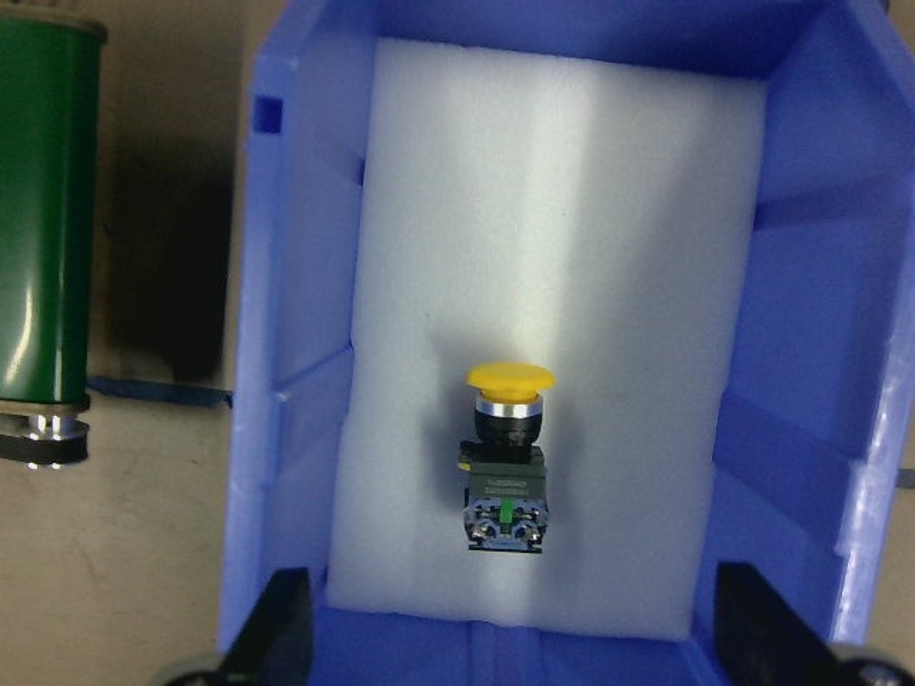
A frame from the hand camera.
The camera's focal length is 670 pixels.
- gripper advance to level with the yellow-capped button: 4 inches
